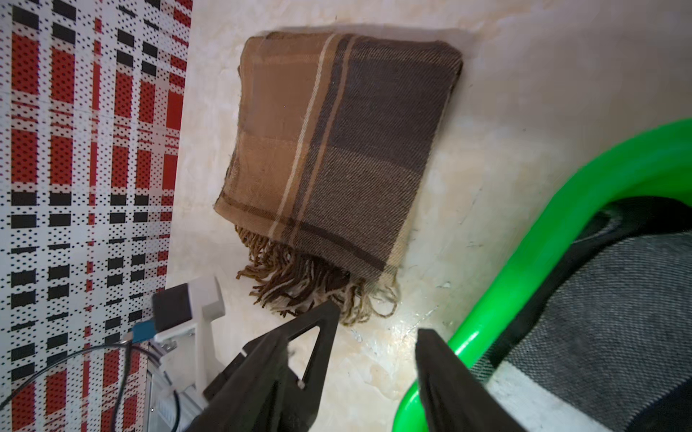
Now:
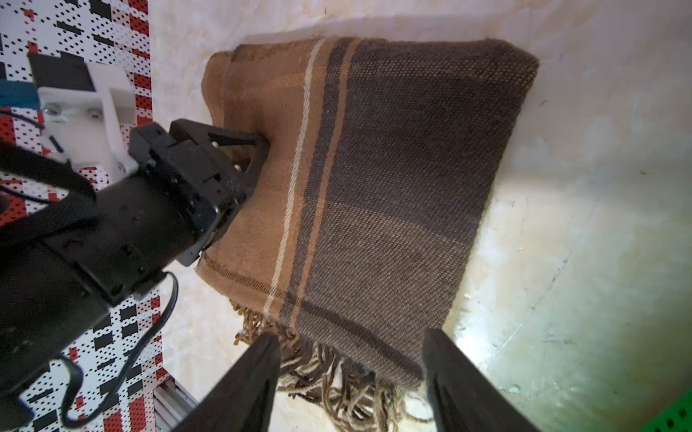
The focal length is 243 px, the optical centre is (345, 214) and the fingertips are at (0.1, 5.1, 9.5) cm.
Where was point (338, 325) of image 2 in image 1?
[326, 238]
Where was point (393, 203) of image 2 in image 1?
[373, 147]
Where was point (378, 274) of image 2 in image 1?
[359, 199]
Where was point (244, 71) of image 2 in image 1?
[275, 46]
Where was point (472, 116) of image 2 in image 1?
[424, 86]
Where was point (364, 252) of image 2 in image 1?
[350, 183]
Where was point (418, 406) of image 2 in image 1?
[380, 305]
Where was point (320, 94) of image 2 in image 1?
[329, 70]
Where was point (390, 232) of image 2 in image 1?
[370, 168]
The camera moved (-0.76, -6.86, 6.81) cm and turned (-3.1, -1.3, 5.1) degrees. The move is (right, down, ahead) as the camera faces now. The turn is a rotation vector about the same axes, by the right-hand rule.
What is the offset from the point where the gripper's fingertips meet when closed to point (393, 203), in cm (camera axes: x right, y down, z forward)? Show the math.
Match in image 1: (373, 147)
Lens distortion: small, but non-square pixels can throw off triangulation
Depth ≈ 16.5 cm
Right of the camera = (x − centre x) × depth / focal length = (393 − 345) × 16.5 / 243 = 3.3 cm
Down from the camera = (y − centre y) × depth / focal length = (203 − 214) × 16.5 / 243 = -0.7 cm
From the fingertips = (right, down, depth) − fingertips = (3.3, -0.7, 16.5) − (0.1, 5.1, 9.5) = (3.2, -5.8, 7.0) cm
Between the fingers? no
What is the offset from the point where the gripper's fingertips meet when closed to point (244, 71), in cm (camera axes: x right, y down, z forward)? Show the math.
Match in image 1: (275, 46)
Lens distortion: small, but non-square pixels can throw off triangulation
Depth ≈ 22.6 cm
Right of the camera ≈ -9.5 cm
Down from the camera ≈ -12.4 cm
From the fingertips = (right, down, depth) − fingertips = (-9.5, -12.4, 22.6) − (0.1, 5.1, 9.5) = (-9.6, -17.5, 13.1) cm
Between the fingers? no
